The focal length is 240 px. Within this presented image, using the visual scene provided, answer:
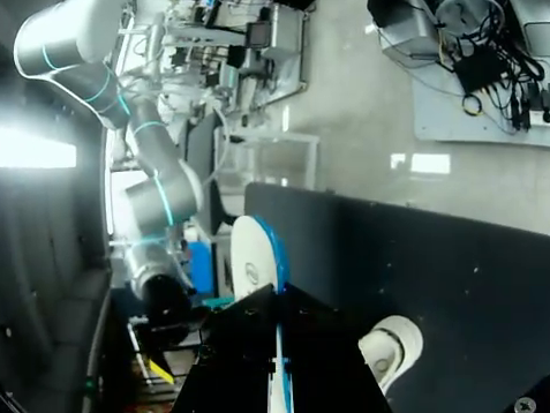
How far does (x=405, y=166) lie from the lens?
1001 millimetres

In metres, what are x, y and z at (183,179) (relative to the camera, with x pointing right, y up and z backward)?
(-0.168, 0.049, -0.425)

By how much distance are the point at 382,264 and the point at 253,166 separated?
2.223 metres

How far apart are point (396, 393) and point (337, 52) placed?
1.684m

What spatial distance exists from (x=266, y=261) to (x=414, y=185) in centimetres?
105.8

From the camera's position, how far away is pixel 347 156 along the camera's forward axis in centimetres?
135.7

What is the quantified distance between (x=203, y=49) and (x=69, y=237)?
13.356 ft

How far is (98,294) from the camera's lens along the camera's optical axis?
399.0cm

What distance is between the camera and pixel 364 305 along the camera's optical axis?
1.107 ft

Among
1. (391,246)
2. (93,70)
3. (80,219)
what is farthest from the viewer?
(80,219)

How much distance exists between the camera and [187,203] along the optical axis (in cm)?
42.5

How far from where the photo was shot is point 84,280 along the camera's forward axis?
380.5cm

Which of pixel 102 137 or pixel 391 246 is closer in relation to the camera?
pixel 391 246

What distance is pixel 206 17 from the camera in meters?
1.610

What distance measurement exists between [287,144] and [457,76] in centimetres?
138.8

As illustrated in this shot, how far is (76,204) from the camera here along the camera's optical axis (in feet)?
11.715

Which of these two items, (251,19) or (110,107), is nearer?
(110,107)

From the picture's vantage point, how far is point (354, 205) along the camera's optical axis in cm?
36.0

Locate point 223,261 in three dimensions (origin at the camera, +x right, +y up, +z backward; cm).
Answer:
(-33.4, -35.4, -152.3)

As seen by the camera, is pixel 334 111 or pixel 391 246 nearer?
pixel 391 246

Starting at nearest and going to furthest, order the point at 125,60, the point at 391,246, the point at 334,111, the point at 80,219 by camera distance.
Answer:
the point at 391,246, the point at 334,111, the point at 125,60, the point at 80,219

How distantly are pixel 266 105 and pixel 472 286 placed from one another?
7.706 ft

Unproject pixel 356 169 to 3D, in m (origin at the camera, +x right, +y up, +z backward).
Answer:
(0.456, 0.207, -1.295)
